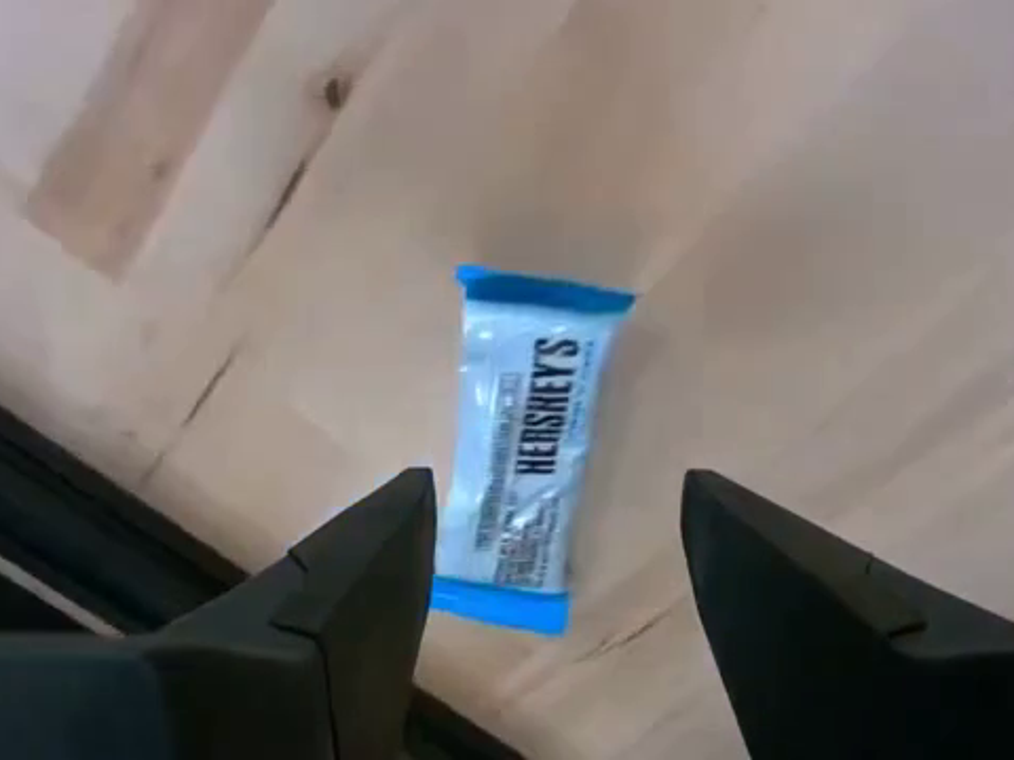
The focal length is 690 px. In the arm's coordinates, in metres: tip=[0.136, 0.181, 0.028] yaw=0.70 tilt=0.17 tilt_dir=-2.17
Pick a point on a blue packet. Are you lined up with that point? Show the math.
Blue packet: pixel (539, 324)
Spot straight below the gripper: (580, 425)
Error right in the image: about -0.008 m
Error up in the image: about 0.021 m
Image right, in the arm's axes = (cos(yaw), sin(yaw)) = (cos(0.70), sin(0.70)) = (0.765, 0.644)
Image up, in the arm's axes = (-sin(yaw), cos(yaw)) = (-0.644, 0.765)
Move = error right * image right + error up * image up = -0.008 * (0.765, 0.644) + 0.021 * (-0.644, 0.765) = (-0.020, 0.011) m
New position = tip + move = (0.136, 0.181) + (-0.020, 0.011) = (0.116, 0.192) m
Distance to move = sqrt((-0.020)^2 + 0.011^2) = 0.023 m
Lined up (within 0.02 m)? 0.023 >= 0.02, so no
